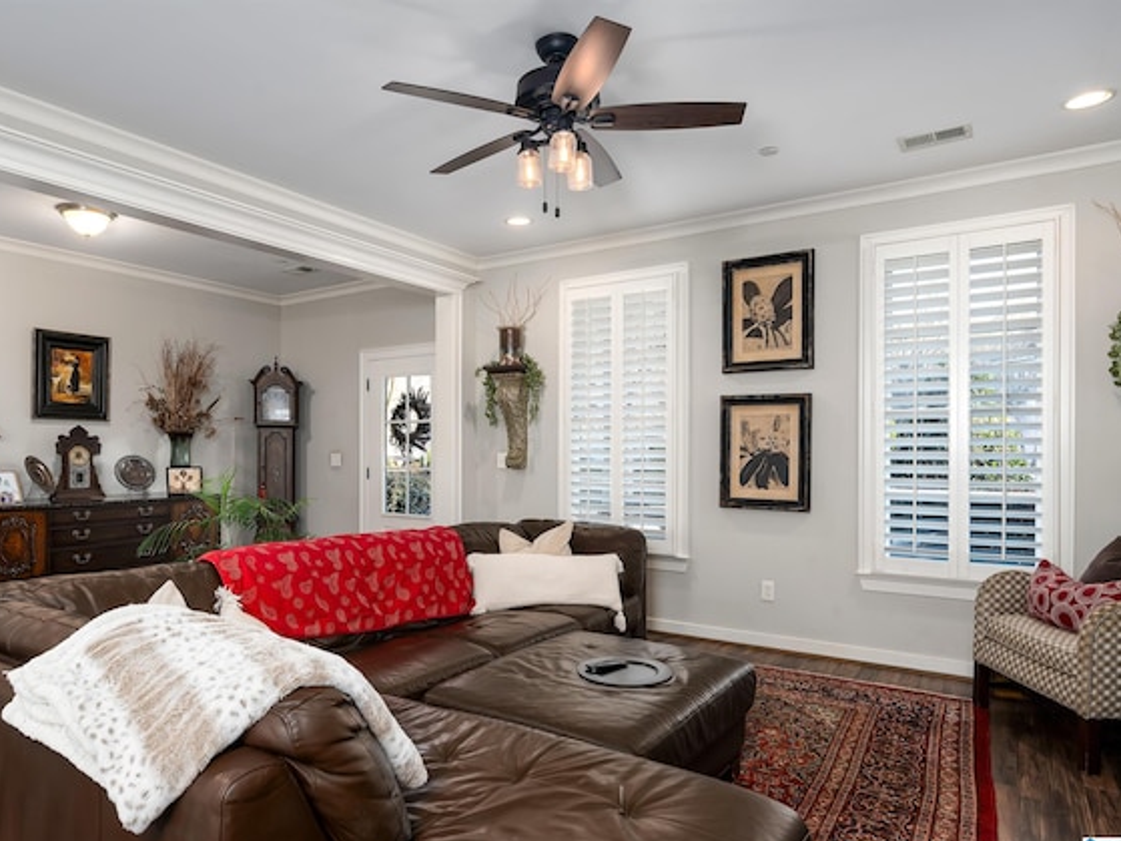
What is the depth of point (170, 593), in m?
2.561
